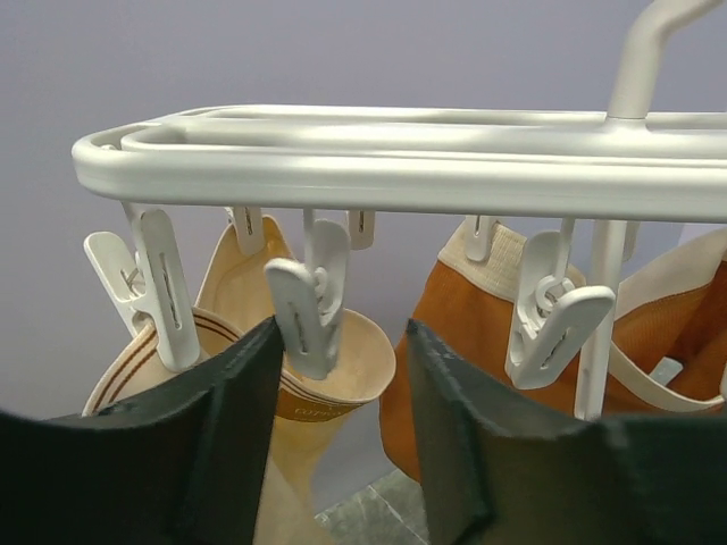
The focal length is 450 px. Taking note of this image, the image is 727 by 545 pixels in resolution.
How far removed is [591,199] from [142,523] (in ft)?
0.38

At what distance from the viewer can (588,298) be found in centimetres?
12.9

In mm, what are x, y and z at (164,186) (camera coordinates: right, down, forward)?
(-50, -22, 112)

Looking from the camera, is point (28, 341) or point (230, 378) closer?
point (230, 378)

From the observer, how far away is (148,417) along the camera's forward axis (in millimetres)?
69

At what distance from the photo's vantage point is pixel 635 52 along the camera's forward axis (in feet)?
0.50

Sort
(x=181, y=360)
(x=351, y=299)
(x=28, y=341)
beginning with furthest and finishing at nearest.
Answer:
1. (x=351, y=299)
2. (x=28, y=341)
3. (x=181, y=360)

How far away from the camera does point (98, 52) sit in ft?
0.89

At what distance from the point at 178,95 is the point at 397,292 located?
0.909 ft

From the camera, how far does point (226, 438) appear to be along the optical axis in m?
0.09

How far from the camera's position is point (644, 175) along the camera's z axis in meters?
0.11

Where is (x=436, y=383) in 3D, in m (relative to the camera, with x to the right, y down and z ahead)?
(0.016, 0.022, 0.092)

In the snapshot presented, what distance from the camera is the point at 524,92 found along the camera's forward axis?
450 millimetres

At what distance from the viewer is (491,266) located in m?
0.26

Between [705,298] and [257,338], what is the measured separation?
0.761 ft

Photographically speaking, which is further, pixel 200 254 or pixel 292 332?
pixel 200 254

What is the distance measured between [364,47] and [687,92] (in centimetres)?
50.1
